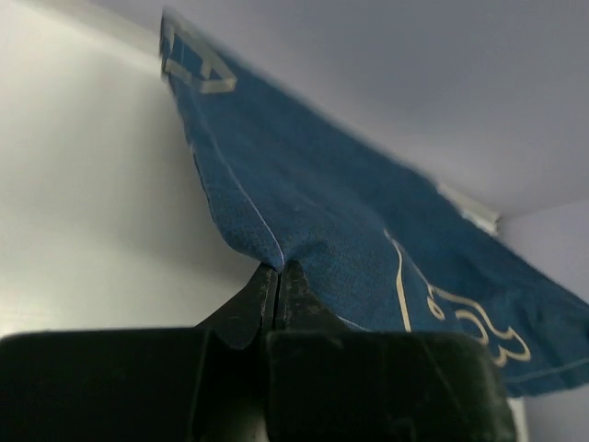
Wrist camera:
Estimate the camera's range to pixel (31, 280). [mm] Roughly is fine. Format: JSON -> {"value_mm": 296}
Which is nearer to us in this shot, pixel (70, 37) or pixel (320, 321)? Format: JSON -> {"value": "pixel (320, 321)"}
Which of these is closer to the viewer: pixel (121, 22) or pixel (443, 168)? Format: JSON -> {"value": "pixel (121, 22)"}
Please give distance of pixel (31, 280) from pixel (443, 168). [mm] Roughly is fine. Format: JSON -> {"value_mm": 637}
